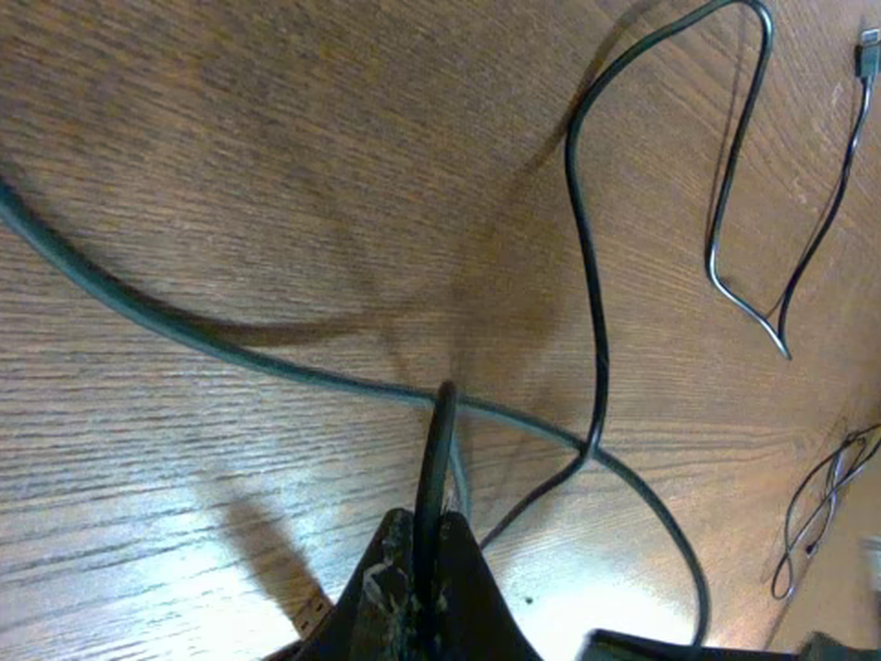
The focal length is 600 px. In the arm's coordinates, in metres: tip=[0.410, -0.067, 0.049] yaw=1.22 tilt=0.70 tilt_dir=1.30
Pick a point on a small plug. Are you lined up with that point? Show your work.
Small plug: at (870, 37)
Spot straight below the gripper: (261, 392)
Offset right in the image ≈ 0.346 m
Offset up in the image ≈ 0.089 m
Image right, in the arm's axes = (cos(yaw), sin(yaw)) = (cos(1.22), sin(1.22)) = (0.344, 0.939)
Image up, in the arm's axes = (-sin(yaw), cos(yaw)) = (-0.939, 0.344)
Move = offset right * image right + offset up * image up = 0.346 * (0.344, 0.939) + 0.089 * (-0.939, 0.344) = (0.035, 0.356) m
Target = tip + move = (0.410, -0.067) + (0.035, 0.356) = (0.445, 0.289) m
Distance to move = sqrt(0.035^2 + 0.356^2) = 0.358 m
Lined up (within 0.02 m)? 0.358 >= 0.02, so no
